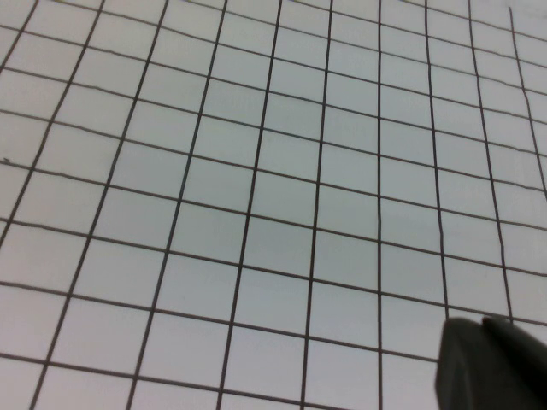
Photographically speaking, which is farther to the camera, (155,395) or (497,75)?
(497,75)

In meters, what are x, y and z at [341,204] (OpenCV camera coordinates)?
(0.069, -0.012, 0.515)

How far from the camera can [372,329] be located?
0.46m

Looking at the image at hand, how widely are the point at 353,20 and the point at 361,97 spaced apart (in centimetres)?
12.3

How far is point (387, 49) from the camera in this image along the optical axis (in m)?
0.64

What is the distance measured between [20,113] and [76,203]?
10.9 centimetres

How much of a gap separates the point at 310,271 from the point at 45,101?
29.8 centimetres

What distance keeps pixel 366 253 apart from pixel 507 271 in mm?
149

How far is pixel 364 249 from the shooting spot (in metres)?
0.50

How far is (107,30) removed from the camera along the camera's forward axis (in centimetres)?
55.4

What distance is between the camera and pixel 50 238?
1.428 feet

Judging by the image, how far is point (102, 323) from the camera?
415 mm

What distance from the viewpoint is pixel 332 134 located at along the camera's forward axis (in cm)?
55.7

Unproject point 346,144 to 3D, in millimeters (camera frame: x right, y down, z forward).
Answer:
(80, -76, 554)

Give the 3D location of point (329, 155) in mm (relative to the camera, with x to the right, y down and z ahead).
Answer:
(60, -63, 542)

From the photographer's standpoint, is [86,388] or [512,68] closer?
[86,388]

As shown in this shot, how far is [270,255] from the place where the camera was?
0.47 metres

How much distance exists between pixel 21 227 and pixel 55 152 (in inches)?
3.10

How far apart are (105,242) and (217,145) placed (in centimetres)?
14.6

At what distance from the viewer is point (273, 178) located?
512 millimetres

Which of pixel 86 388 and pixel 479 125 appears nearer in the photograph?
pixel 86 388
